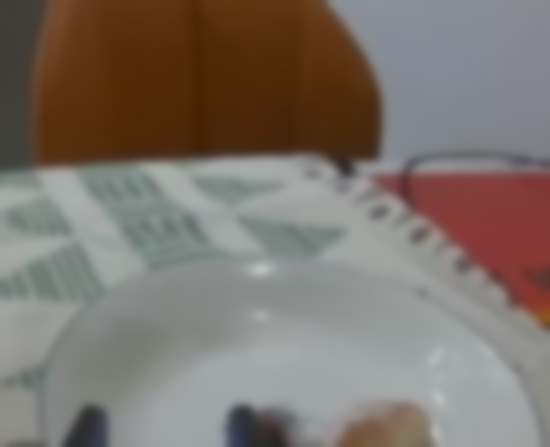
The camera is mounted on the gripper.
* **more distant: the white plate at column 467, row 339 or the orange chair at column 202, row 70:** the orange chair
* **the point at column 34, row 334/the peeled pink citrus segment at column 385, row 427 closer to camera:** the peeled pink citrus segment at column 385, row 427
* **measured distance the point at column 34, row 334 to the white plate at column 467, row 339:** 21.7 centimeters
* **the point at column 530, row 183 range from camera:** 65.4 centimeters
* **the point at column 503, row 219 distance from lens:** 55.5 centimeters
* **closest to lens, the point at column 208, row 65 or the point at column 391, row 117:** the point at column 208, row 65
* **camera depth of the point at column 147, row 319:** 28.6 centimeters
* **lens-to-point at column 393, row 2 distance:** 125.9 centimeters
